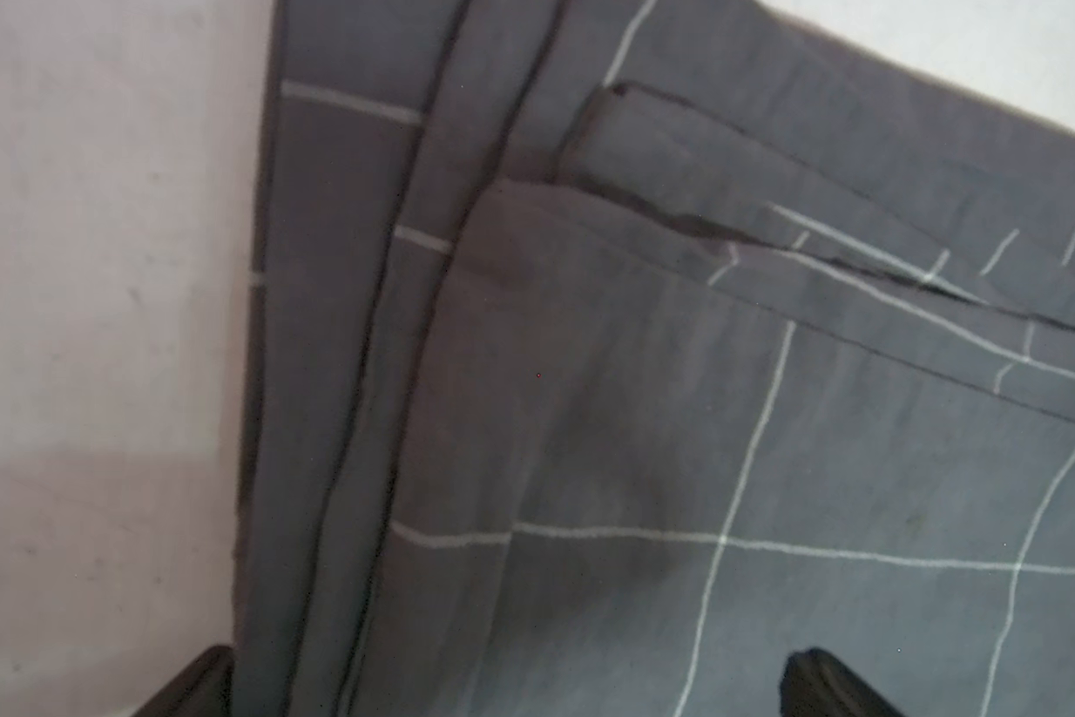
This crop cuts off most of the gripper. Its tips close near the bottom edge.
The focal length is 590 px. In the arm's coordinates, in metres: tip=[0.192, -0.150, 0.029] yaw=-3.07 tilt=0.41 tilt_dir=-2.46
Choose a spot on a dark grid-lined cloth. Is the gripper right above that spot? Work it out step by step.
Dark grid-lined cloth: at (724, 373)
Going straight down, the gripper lands at: (492, 639)
Gap right in the picture ≈ 0.044 m
Gap up in the picture ≈ 0.043 m
Picture right, in the arm's axes = (cos(yaw), sin(yaw)) = (cos(-3.07), sin(-3.07)) = (-0.997, -0.072)
Picture up, in the arm's axes = (-sin(yaw), cos(yaw)) = (0.072, -0.997)
Move = gap right × picture right + gap up × picture up = 0.044 × (-0.997, -0.072) + 0.043 × (0.072, -0.997) = (-0.041, -0.046) m
Goal = tip + move = (0.192, -0.150) + (-0.041, -0.046) = (0.151, -0.196) m
Length of the move = √((-0.041)² + (-0.046)²) = 0.062 m
Lined up (within 0.02 m)? 0.062 ≥ 0.02, so no
